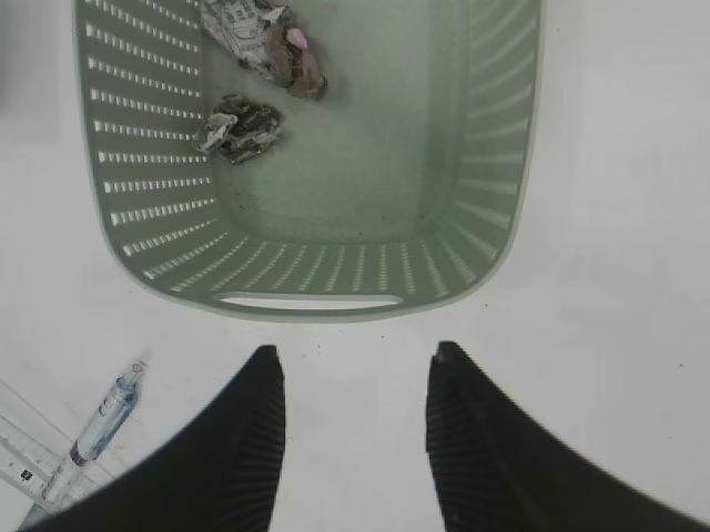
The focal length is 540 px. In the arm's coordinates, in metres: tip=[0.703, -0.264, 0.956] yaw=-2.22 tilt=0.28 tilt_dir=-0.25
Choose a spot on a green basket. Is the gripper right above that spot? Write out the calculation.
Green basket: pixel (381, 211)
Spot straight below the gripper: (378, 247)
Error right in the picture ≈ 0.000 m
Error up in the picture ≈ 0.015 m
Picture right, in the arm's axes = (cos(yaw), sin(yaw)) = (cos(-2.22), sin(-2.22)) = (-0.605, -0.797)
Picture up, in the arm's axes = (-sin(yaw), cos(yaw)) = (0.797, -0.605)
Move = error right · picture right + error up · picture up = 0.000 · (-0.605, -0.797) + 0.015 · (0.797, -0.605) = (0.012, -0.009) m
Target = tip + move = (0.703, -0.264) + (0.012, -0.009) = (0.715, -0.273) m
Length of the move = √(0.012² + (-0.009)²) = 0.015 m
Lined up (within 0.02 m)? 0.015 < 0.02, so yes
